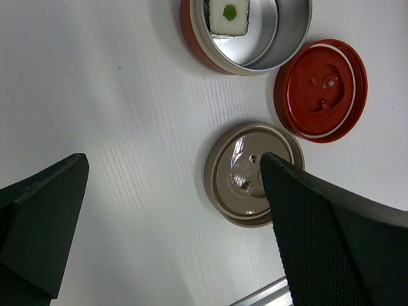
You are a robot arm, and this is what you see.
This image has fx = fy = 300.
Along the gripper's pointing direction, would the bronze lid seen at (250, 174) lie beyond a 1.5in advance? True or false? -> true
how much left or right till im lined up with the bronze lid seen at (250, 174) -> 3.4in to the right
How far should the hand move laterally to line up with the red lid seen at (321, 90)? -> 6.8in to the right
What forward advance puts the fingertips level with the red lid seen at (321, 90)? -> approx. 6.7in
